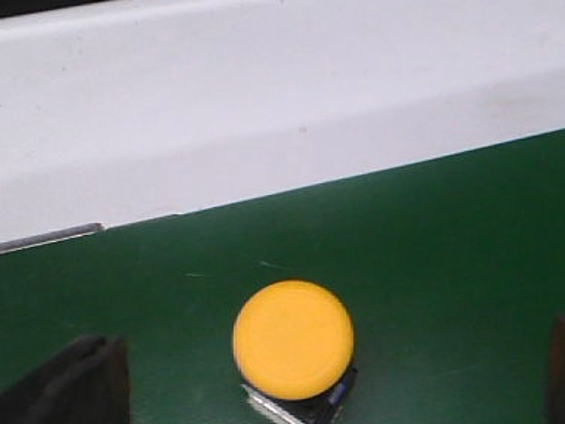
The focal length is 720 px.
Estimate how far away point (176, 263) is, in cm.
31.5
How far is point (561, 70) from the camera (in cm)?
44.1
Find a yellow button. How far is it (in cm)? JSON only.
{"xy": [293, 333], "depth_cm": 23.2}
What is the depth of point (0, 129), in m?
0.418
